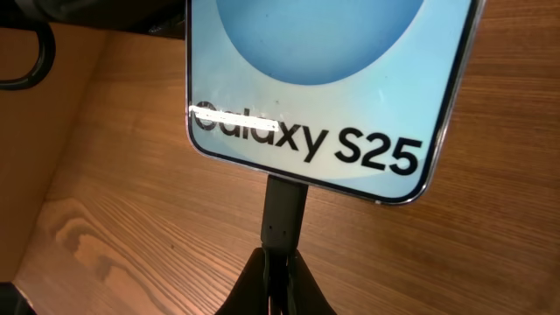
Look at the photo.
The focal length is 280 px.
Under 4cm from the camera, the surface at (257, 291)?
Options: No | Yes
No
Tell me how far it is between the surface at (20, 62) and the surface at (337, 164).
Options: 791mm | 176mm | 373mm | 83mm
791mm
